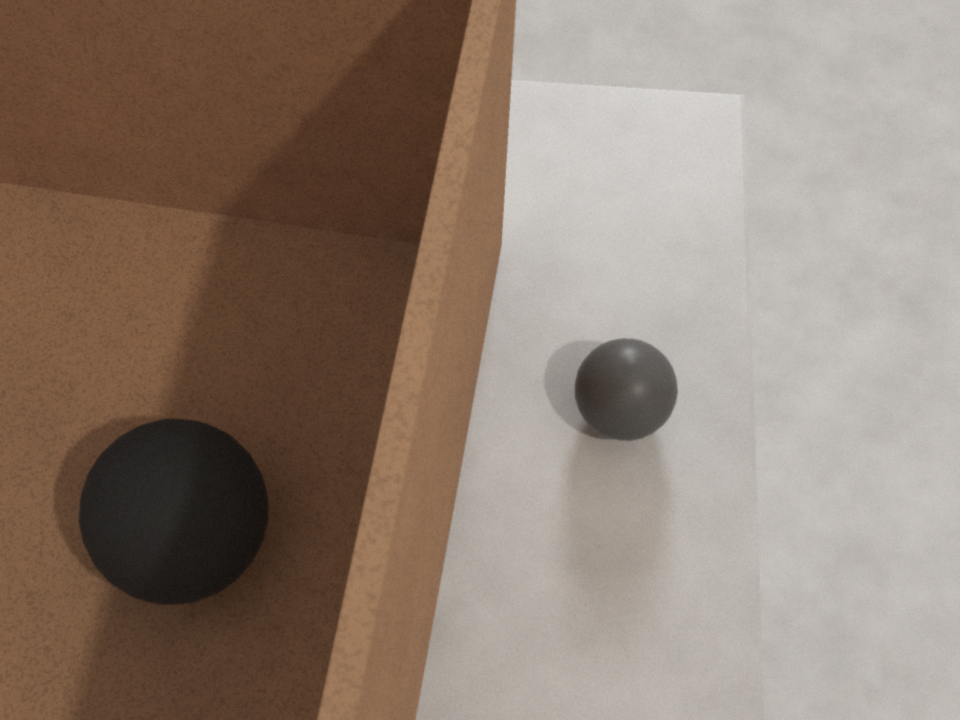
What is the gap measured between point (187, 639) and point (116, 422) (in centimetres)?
8.1

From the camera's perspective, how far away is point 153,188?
470mm

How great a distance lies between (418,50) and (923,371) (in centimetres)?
95.4

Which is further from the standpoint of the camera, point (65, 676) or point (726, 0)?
point (726, 0)

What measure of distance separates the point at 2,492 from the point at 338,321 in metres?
0.127

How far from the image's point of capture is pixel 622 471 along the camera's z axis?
43.9 cm

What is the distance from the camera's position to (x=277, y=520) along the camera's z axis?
426 millimetres

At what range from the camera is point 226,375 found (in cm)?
44.9

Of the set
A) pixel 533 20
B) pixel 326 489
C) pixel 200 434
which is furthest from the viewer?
pixel 533 20

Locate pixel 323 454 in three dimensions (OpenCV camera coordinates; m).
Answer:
(-0.053, 0.032, 0.436)

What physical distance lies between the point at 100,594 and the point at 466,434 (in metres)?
0.130

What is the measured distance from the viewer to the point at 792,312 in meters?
1.246

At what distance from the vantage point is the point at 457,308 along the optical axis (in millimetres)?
322

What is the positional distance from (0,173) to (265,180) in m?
0.106

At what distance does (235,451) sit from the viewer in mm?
389

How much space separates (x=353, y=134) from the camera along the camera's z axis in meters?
0.421

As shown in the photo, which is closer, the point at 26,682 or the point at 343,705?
the point at 343,705

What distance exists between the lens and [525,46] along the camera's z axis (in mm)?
1389

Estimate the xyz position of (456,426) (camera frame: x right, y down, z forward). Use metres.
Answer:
(-0.007, 0.020, 0.383)

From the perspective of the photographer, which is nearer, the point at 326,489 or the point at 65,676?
the point at 65,676

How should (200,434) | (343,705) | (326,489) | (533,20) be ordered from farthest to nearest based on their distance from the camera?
(533,20)
(326,489)
(200,434)
(343,705)

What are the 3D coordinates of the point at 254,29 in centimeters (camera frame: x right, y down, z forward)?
(-6.7, -9.8, 38.2)

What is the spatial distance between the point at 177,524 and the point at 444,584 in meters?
0.094
